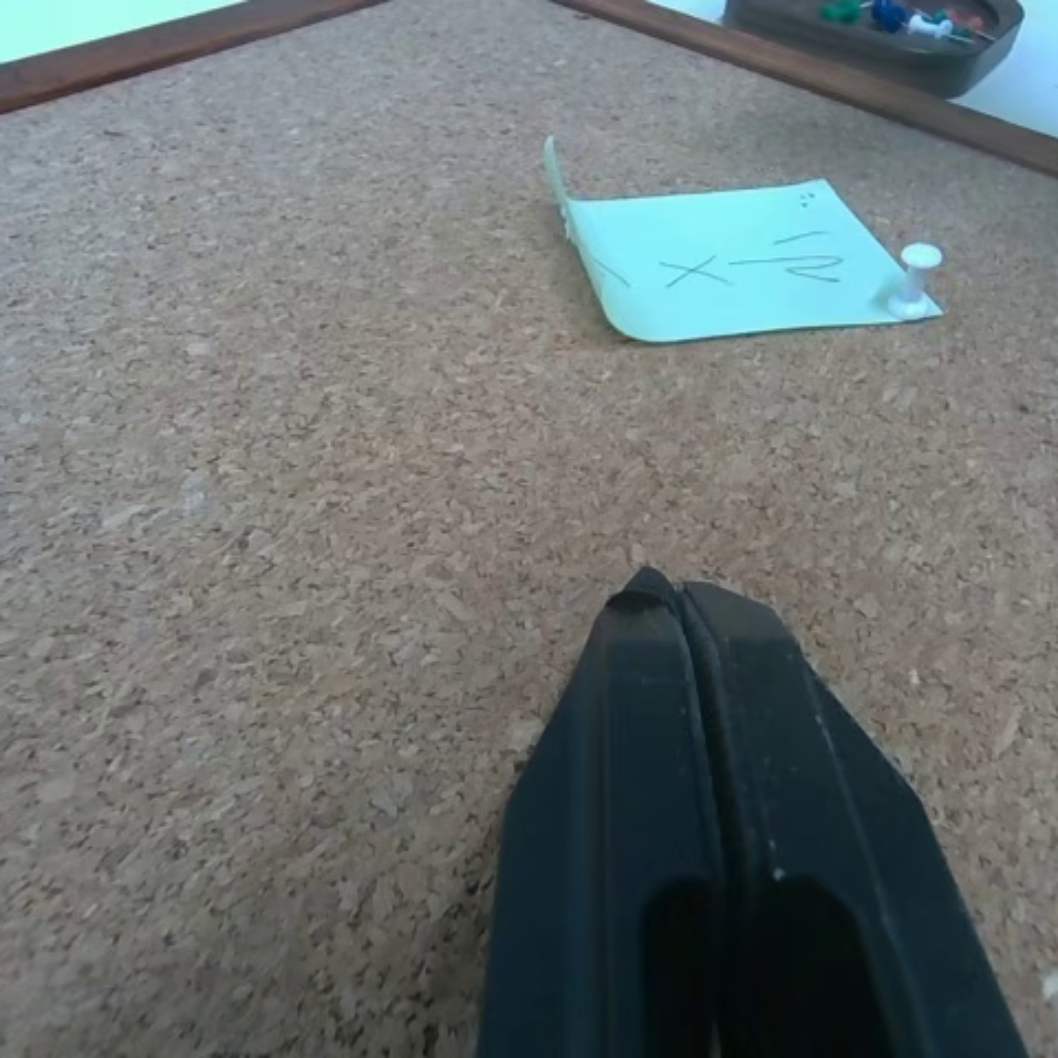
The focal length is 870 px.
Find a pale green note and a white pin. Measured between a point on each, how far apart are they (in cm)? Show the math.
Pale green note: at (765, 258), depth ≈ 16.9 cm
White pin: at (922, 258), depth ≈ 15.7 cm
Gap across the image ≈ 2.7 cm
Depth gap = 16.9 − 15.7 = 1.2 cm
Total distance = √(gap across the image² + depth gap²) = √(2.7² + 1.2²) = 3.0 cm
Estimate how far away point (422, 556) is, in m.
0.11
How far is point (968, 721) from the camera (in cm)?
10.3
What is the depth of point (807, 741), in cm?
7.1
